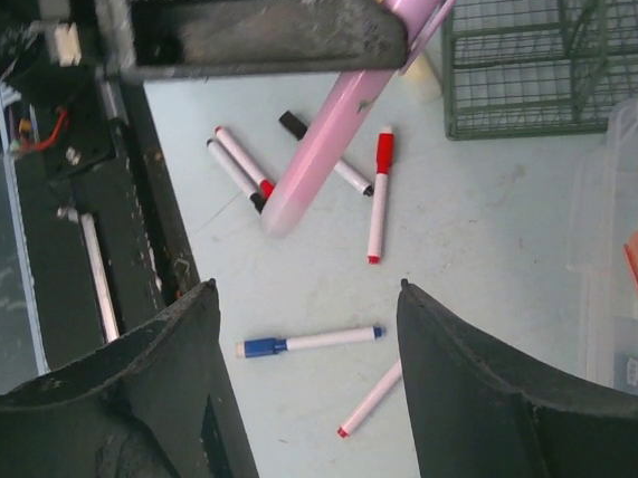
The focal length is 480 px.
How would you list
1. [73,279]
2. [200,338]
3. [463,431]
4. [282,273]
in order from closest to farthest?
[463,431]
[200,338]
[282,273]
[73,279]

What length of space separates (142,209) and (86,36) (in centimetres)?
31.2

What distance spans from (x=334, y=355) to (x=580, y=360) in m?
0.169

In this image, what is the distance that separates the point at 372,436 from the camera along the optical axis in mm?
343

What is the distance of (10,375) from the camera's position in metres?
0.413

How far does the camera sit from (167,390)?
0.094 m

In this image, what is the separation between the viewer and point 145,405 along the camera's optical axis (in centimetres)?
8.1

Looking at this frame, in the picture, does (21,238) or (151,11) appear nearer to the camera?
(151,11)

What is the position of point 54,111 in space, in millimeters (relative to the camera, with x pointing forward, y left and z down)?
(463, 259, -125)

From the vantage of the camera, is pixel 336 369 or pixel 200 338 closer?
pixel 200 338

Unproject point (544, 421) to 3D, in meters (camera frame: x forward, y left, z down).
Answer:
(0.057, -0.027, 0.022)

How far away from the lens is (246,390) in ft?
1.218

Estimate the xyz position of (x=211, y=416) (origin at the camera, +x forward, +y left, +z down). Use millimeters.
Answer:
(375, 84, 138)

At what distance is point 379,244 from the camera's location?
372mm

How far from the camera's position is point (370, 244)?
371mm

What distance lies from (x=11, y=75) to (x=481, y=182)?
15.90 inches

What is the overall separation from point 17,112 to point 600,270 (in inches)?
21.26

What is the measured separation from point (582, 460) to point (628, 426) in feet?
0.036

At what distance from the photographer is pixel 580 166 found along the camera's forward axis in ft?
1.177

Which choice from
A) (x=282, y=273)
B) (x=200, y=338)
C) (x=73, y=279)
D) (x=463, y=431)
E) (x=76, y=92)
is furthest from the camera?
(x=76, y=92)

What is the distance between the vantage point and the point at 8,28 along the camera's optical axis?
17.3 cm

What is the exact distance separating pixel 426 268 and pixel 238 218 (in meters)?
0.160
